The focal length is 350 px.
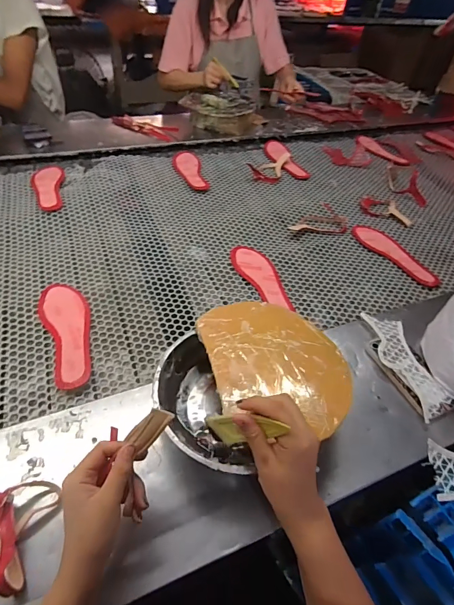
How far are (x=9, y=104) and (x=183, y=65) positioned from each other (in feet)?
2.090

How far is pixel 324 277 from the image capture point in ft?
2.544

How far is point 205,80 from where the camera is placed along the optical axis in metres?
1.249

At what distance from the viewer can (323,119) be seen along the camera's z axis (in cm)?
135.3

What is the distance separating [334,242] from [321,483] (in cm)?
57.9

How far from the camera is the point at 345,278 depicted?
77.9cm

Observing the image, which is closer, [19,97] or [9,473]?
[9,473]

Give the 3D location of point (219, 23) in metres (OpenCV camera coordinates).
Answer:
(-0.027, -0.991, 1.247)

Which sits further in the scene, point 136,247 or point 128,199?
point 128,199

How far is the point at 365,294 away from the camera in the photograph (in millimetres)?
745

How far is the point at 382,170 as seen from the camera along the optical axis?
1.098m

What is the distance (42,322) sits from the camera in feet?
2.076

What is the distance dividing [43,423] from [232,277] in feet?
1.425

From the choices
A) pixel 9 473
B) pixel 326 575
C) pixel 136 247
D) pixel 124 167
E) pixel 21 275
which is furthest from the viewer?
pixel 124 167

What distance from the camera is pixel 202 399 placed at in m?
0.516

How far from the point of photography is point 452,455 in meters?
0.461

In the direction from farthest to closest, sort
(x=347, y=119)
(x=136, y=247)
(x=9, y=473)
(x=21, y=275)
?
(x=347, y=119) > (x=136, y=247) > (x=21, y=275) > (x=9, y=473)

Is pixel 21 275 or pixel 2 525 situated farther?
pixel 21 275

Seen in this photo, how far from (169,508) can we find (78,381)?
0.232 m

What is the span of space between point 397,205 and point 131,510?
99.8 cm

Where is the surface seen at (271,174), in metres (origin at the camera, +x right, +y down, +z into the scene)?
(0.137, -0.393, 1.077)

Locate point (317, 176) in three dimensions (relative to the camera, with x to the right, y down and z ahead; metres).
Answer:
(0.281, -0.391, 1.088)

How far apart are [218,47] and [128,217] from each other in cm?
85.8
